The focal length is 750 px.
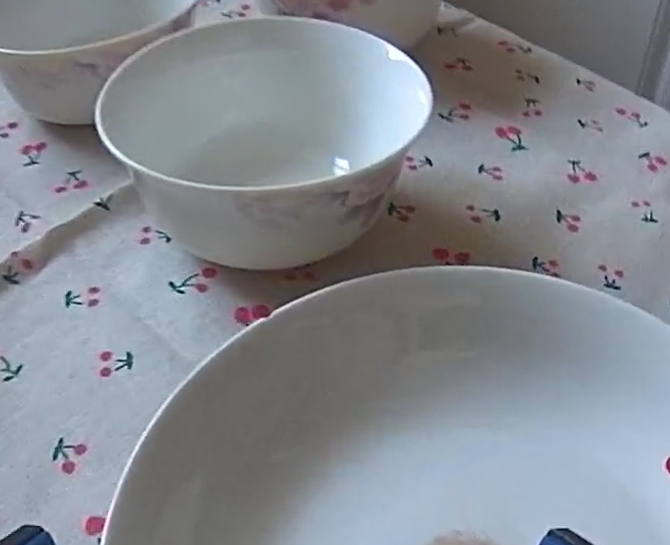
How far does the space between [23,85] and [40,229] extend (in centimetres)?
7.1

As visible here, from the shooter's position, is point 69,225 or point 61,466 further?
point 69,225

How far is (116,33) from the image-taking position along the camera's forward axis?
1.183 ft

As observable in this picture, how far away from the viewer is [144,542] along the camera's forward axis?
158 millimetres

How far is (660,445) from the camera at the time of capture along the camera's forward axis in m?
0.196

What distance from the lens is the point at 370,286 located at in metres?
0.209

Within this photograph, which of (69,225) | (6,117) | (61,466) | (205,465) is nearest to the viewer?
(205,465)

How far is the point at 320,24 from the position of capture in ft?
0.918

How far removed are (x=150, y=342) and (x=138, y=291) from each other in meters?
0.025

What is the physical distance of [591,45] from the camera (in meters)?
0.761

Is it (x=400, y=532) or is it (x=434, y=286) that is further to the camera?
(x=434, y=286)

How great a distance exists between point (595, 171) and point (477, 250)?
3.13 inches

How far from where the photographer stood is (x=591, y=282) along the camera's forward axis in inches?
10.25

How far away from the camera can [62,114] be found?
0.308 meters

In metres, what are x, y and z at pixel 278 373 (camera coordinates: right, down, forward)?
(-0.015, 0.027, 0.195)

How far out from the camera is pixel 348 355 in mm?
204

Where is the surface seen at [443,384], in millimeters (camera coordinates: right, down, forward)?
(31, 32, 209)

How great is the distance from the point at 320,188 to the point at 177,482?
91 mm

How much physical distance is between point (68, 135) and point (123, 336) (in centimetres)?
13.3

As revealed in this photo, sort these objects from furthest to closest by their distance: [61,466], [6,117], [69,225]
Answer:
[6,117] → [69,225] → [61,466]

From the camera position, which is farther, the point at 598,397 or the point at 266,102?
the point at 266,102

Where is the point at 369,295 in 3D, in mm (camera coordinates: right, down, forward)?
(10, 6, 208)

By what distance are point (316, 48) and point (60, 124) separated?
5.19 inches
